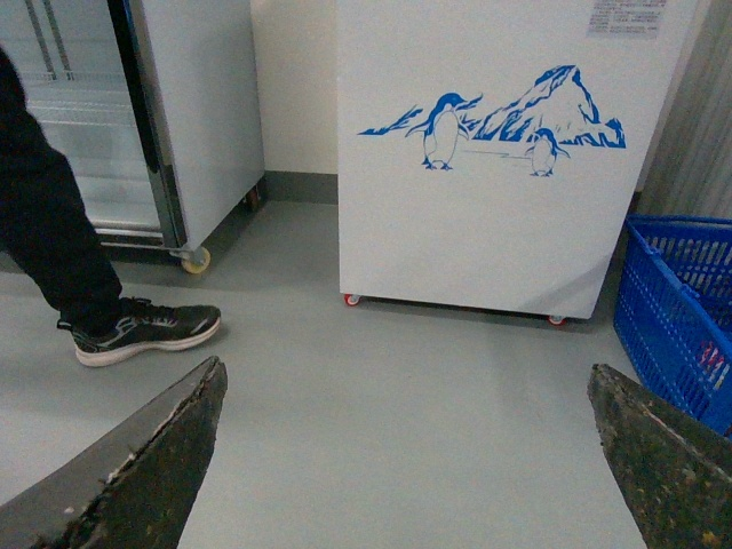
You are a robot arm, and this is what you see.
Pixel (547, 151) and the shoe at (143, 328): distance? (in millimetres)
If something is missing from the image, reply 'n/a'.
Answer: 825 millimetres.
Estimate, in the real 3D scene, the distance from pixel (468, 113) to pixel (644, 312). (in millimetres)
Answer: 471 millimetres.
Compare pixel (164, 118) with pixel (654, 66): which one is closer to the camera?
Answer: Pixel (654, 66).
